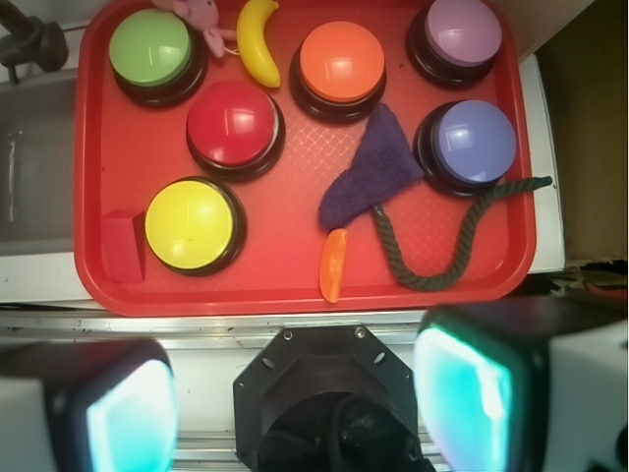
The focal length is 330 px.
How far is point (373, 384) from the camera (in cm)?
23.3
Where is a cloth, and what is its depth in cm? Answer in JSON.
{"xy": [371, 169], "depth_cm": 27.4}
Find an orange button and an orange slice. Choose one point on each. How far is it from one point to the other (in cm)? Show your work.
Orange button: at (343, 60), depth ≈ 25.8 cm
Orange slice: at (332, 265), depth ≈ 27.0 cm
Difference across the image ≈ 16.7 cm
Depth difference = 27.0 − 25.8 = 1.2 cm
Total distance = √(difference across the image² + depth difference²) = √(16.7² + 1.2²) = 16.7 cm
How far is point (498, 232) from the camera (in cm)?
29.4
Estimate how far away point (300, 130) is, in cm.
29.2
